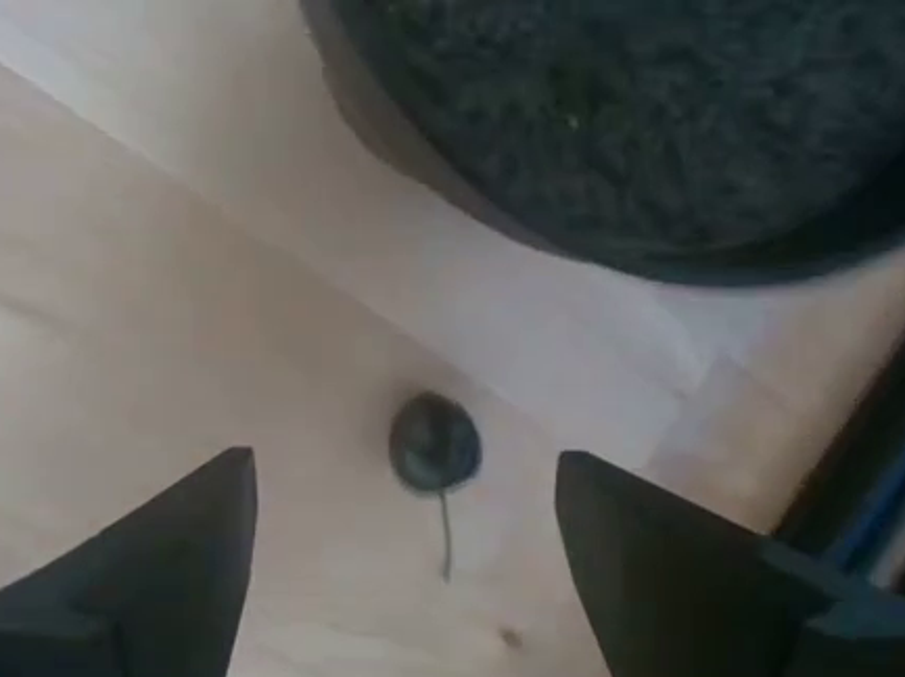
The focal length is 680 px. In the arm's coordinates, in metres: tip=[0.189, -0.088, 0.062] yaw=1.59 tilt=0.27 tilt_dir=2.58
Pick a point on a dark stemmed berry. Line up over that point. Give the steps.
Dark stemmed berry: at (433, 444)
Spot straight below the gripper: (358, 401)
Error right in the image ~ 0.021 m
Error up in the image ~ -0.012 m
Image right, in the arm's axes = (cos(yaw), sin(yaw)) = (cos(1.59), sin(1.59)) = (-0.019, 1.000)
Image up, in the arm's axes = (-sin(yaw), cos(yaw)) = (-1.000, -0.019)
Move = error right * image right + error up * image up = 0.021 * (-0.019, 1.000) + (-0.012) * (-1.000, -0.019) = (0.012, 0.021) m
New position = tip + move = (0.189, -0.088) + (0.012, 0.021) = (0.201, -0.067) m
Distance to move = sqrt(0.012**2 + 0.021**2) = 0.024 m
Lined up before the move (within 0.02 m)? 0.024 >= 0.02, so no
